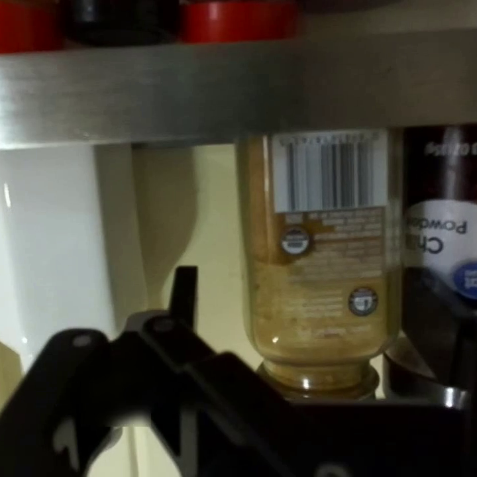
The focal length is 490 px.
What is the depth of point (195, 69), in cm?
13.3
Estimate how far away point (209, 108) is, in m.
0.14
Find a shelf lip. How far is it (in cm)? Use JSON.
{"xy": [454, 77], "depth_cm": 13.4}
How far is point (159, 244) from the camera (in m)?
0.22
